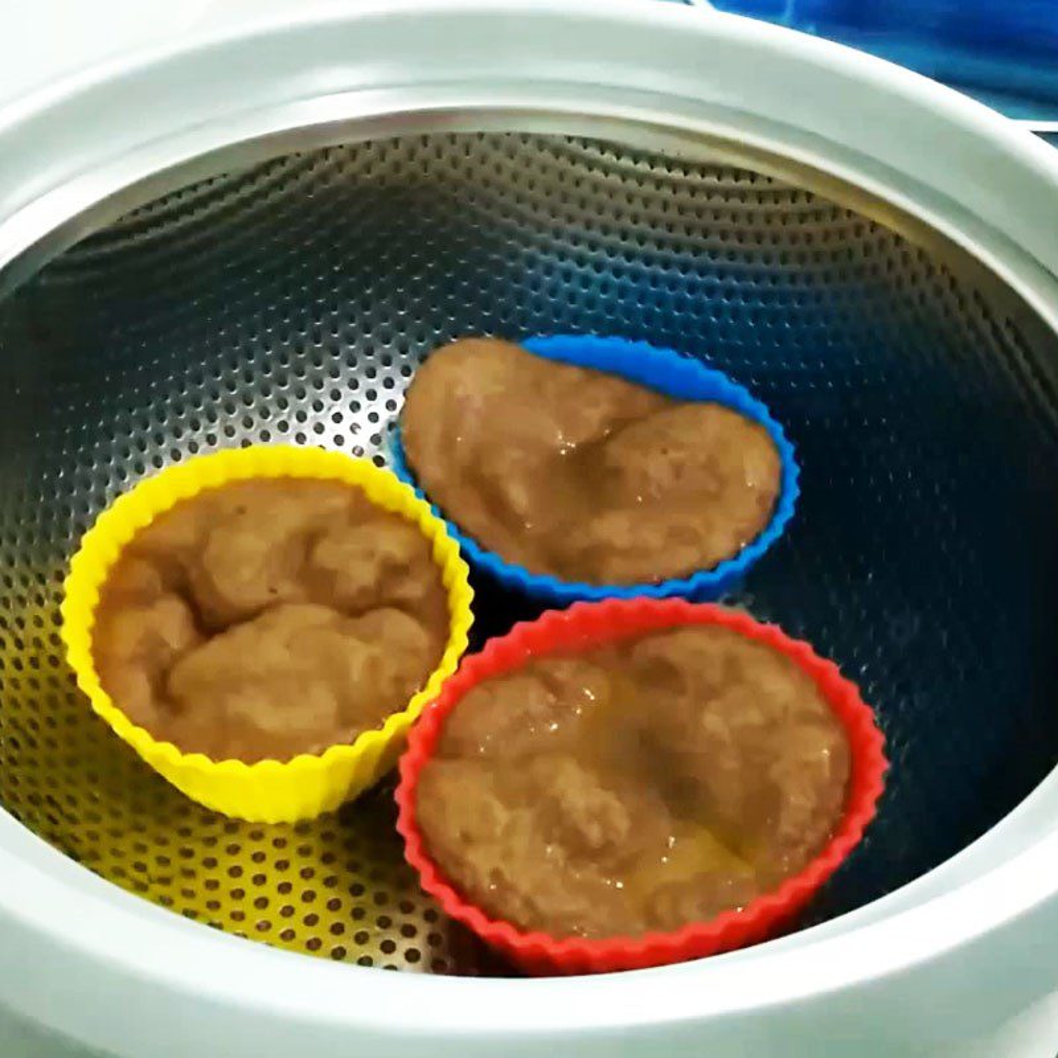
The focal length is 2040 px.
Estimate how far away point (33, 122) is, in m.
0.314
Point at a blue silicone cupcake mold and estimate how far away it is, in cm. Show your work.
Position in the image: (676, 386)
Edge pixels: (466, 557), (767, 410)
Size in the image = √((767 - 466)² + (557 - 410)²) = 335 px
Actual size ≈ 5.8 cm
Depth = focal length · actual size / size in the image = 2040 · 5.8 / 335 = 35.3 cm
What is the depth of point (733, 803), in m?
0.294
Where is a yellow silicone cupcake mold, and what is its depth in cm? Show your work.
Position in the image: (300, 771)
Edge pixels: (181, 466), (332, 807)
Size in the image = √((332 - 181)² + (807 - 466)²) = 373 px
Actual size ≈ 5.7 cm
Depth = focal length · actual size / size in the image = 2040 · 5.7 / 373 = 31.2 cm
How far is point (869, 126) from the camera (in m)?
0.325
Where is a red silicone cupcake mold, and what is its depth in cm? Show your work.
Position in the image: (691, 935)
Edge pixels: (401, 804), (885, 769)
Size in the image = √((885 - 401)² + (804 - 769)²) = 485 px
Actual size ≈ 7.0 cm
Depth = focal length · actual size / size in the image = 2040 · 7.0 / 485 = 29.4 cm
